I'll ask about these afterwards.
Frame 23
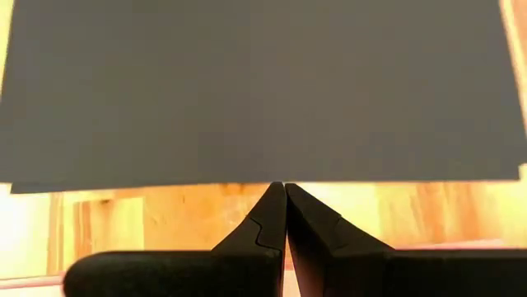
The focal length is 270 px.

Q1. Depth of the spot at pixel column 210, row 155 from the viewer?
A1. roughly 6.2 inches

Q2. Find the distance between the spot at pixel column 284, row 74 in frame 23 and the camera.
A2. roughly 6.5 inches

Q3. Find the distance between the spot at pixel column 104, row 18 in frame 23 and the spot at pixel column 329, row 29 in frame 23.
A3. roughly 5.6 inches

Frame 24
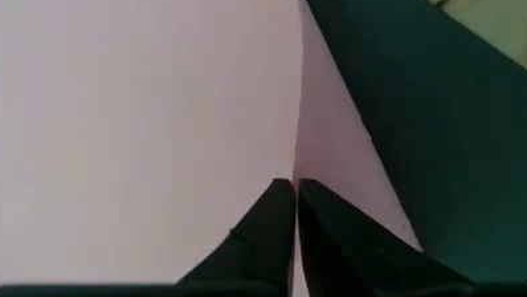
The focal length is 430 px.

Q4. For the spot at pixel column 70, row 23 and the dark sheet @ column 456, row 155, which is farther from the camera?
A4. the spot at pixel column 70, row 23

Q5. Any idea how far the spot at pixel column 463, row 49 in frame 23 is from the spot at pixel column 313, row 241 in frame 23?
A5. roughly 7.0 inches

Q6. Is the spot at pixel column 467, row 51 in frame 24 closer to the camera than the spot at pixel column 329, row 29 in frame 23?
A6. yes

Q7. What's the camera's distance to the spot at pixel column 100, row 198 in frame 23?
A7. roughly 5.9 inches

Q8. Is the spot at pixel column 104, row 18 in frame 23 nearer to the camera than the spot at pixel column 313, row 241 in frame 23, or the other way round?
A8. the spot at pixel column 313, row 241 in frame 23

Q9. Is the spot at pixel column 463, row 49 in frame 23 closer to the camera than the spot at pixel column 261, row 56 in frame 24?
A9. no

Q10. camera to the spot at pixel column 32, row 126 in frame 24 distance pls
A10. roughly 7.5 inches

